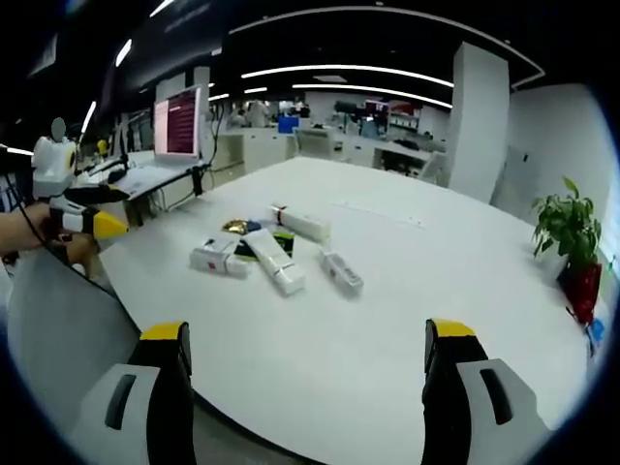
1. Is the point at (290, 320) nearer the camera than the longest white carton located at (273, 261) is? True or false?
true
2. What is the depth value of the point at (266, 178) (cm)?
approx. 82.9cm
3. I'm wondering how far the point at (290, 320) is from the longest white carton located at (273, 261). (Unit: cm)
approx. 10.6cm
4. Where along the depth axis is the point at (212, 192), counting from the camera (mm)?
approx. 689mm
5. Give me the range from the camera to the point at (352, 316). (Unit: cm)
approx. 28.6cm
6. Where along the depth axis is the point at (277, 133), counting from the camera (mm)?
approx. 2708mm
